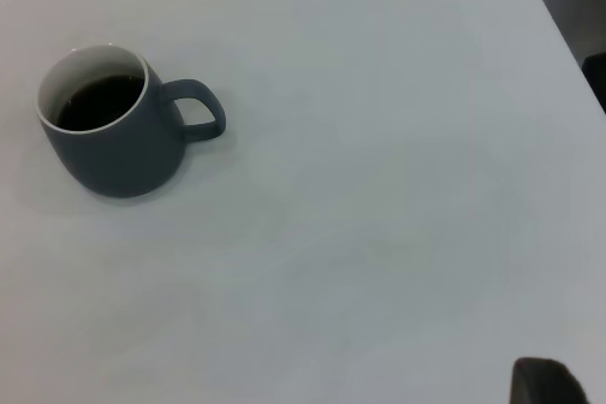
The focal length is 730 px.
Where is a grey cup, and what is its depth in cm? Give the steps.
Location: (124, 148)
Edges: (72, 53), (176, 173)
Apparent span = √((176 − 72)² + (173 − 53)²) = 159 px
Real span ≈ 11.4 cm
Distance from the camera = focal length × real span ÷ apparent span = 730 × 11.4 ÷ 159 = 52.3 cm
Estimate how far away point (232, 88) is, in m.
0.608
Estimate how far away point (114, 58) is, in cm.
54.3
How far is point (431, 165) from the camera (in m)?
0.557
